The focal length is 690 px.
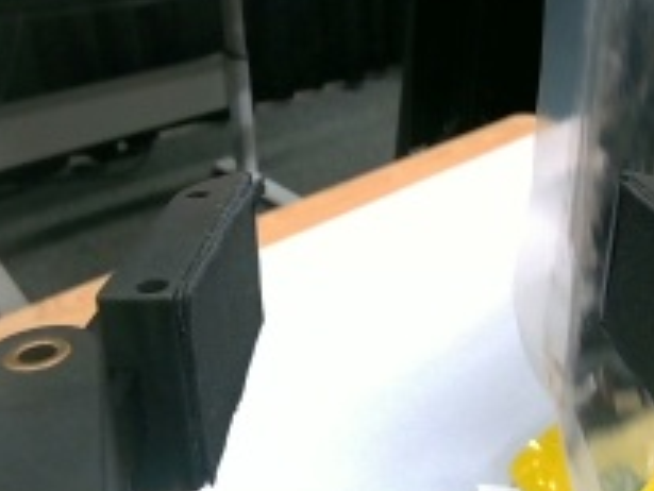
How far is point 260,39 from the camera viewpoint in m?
2.576

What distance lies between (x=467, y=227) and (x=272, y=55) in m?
2.216

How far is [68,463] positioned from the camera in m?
0.060

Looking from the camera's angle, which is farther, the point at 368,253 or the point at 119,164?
the point at 119,164

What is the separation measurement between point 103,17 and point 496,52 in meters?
1.173

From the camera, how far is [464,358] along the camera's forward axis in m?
0.419

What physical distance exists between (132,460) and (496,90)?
1.694 m

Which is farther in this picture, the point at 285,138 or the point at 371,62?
the point at 371,62

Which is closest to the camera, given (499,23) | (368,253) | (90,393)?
(90,393)

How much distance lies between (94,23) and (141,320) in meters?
2.210

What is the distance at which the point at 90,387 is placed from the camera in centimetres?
6.9

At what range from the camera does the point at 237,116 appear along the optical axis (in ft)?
6.714

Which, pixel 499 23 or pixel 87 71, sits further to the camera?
pixel 87 71

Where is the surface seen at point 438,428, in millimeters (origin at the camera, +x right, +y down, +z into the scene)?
(61, 100, 370)

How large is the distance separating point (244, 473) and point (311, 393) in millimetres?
65

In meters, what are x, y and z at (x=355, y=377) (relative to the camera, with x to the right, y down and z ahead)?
(0.018, 0.078, 0.408)

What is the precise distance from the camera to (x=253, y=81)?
2.623m

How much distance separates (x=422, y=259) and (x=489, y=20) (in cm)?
120.4

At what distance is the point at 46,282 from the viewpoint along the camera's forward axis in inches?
67.96

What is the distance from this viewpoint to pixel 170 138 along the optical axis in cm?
249.7

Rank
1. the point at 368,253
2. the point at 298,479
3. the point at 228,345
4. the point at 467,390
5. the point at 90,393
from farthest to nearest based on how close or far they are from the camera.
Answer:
the point at 368,253, the point at 467,390, the point at 298,479, the point at 228,345, the point at 90,393

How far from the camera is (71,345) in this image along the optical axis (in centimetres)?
7.6

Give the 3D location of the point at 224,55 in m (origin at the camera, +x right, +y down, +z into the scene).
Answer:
(-0.277, -0.527, 1.971)
